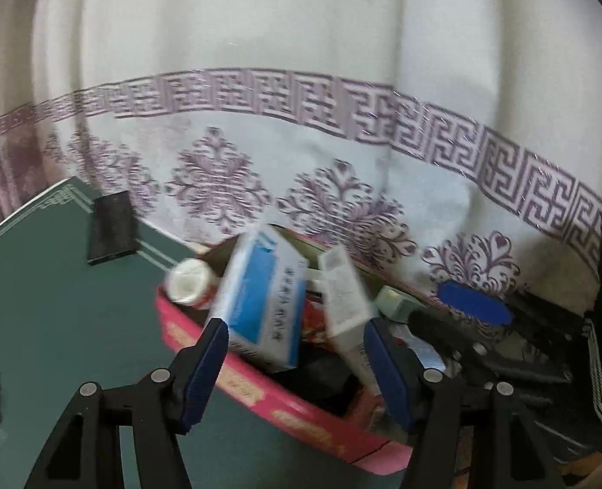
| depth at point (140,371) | 7in |
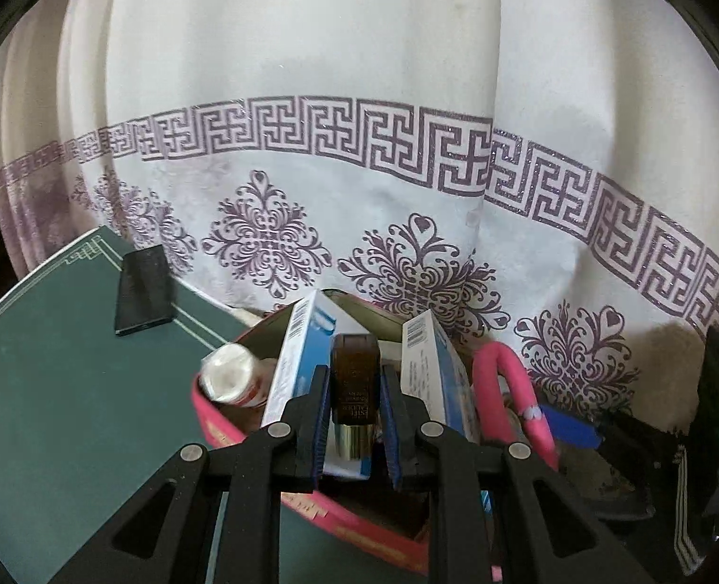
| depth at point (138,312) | 10in |
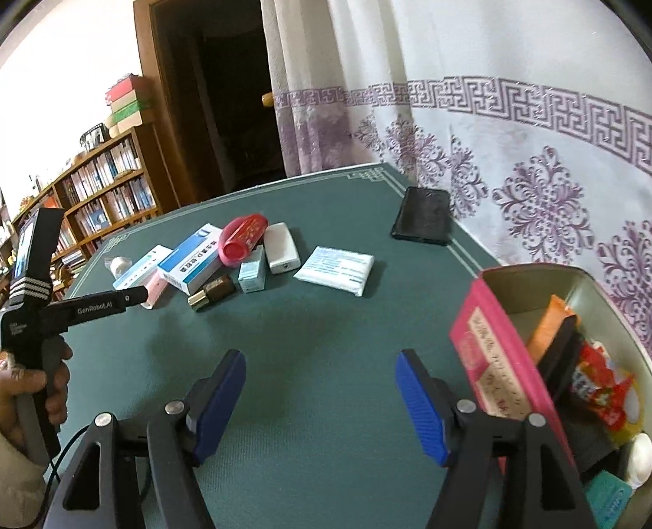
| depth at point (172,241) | 18in |
